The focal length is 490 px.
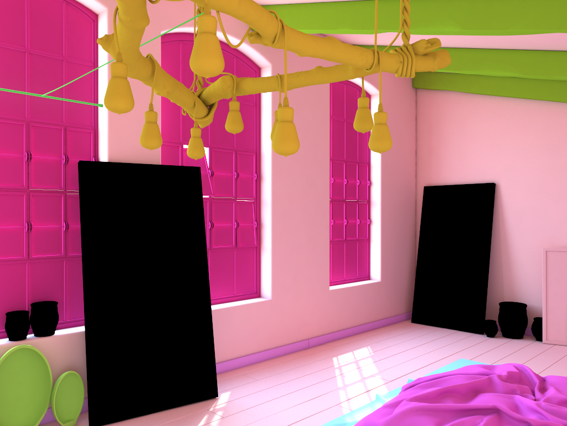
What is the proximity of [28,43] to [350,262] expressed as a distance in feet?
16.4

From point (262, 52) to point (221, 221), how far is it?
2.04 m

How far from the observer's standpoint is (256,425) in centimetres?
402

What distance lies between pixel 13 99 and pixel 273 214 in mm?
2972

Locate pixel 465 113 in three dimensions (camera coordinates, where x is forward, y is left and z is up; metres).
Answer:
(7.66, -2.85, 1.63)

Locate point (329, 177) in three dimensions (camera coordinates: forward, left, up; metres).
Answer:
(6.66, -0.62, 0.56)

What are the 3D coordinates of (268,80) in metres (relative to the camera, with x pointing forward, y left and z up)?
(2.60, 0.08, 0.73)

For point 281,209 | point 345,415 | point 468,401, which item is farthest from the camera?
point 281,209

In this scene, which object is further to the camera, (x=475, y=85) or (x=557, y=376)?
(x=475, y=85)

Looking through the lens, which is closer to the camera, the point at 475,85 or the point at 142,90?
the point at 142,90

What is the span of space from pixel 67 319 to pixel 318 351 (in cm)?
307

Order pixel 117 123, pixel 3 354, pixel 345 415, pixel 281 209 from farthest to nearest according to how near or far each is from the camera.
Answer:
1. pixel 281 209
2. pixel 117 123
3. pixel 345 415
4. pixel 3 354

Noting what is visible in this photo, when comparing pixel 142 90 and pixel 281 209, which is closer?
pixel 142 90

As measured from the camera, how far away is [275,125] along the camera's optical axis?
2.55 metres

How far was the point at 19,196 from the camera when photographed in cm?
413

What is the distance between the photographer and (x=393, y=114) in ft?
25.5

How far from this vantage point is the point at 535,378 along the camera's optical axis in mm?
3900

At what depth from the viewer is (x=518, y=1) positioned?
3572 mm

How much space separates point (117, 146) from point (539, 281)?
19.3ft

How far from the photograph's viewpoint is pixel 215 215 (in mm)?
5584

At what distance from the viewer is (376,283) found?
24.5 feet

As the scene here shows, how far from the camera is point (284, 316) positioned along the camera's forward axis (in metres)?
6.08

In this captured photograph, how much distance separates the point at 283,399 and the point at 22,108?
3451 mm
